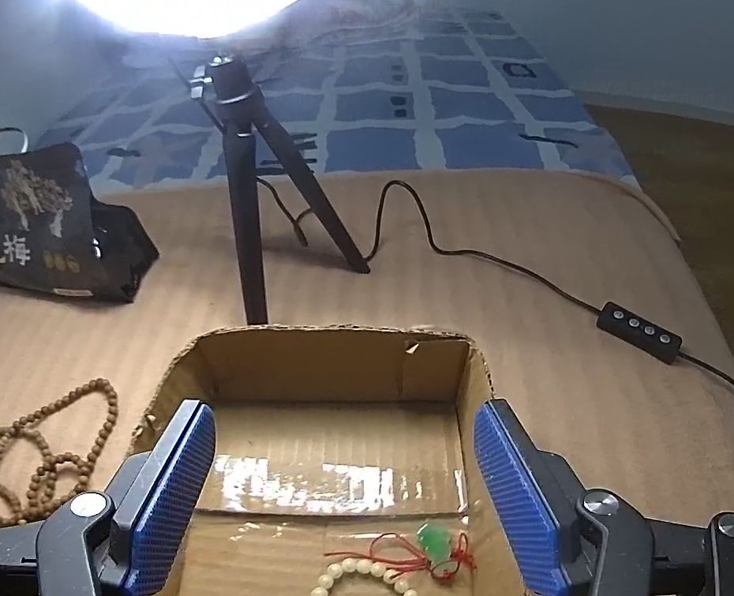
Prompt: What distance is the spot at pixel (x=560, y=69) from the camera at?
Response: 1406mm

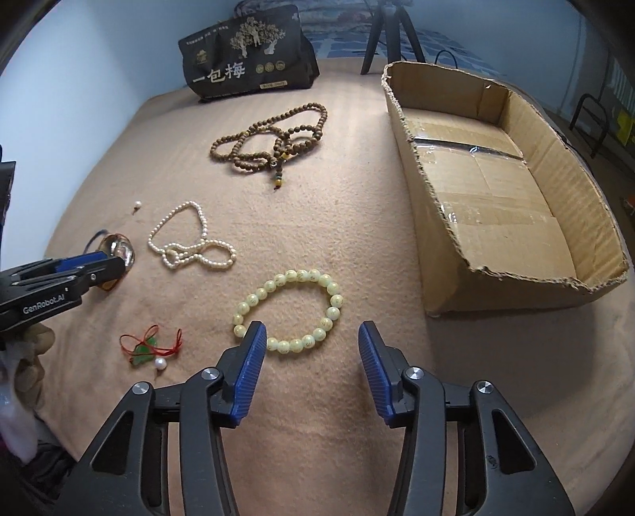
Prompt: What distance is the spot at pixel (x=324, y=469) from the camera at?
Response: 100mm

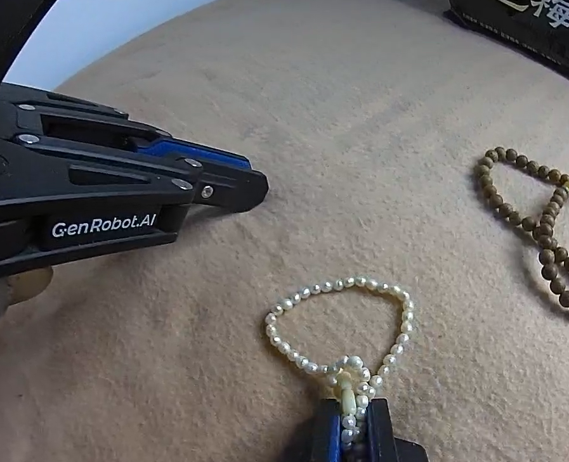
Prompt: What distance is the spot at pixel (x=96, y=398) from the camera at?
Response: 135mm

